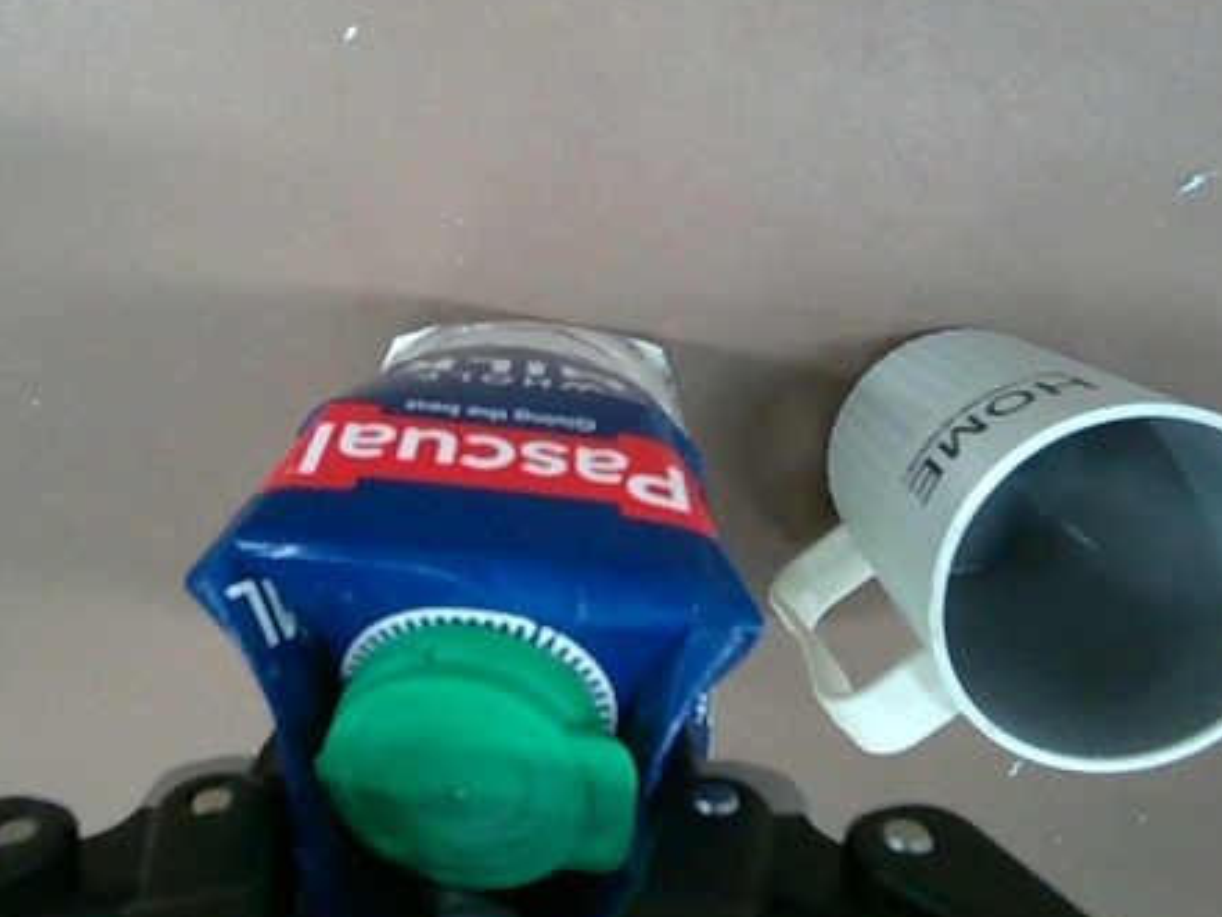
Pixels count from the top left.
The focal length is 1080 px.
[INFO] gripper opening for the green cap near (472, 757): 1.3 inches
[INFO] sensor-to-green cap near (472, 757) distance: 4.3 inches
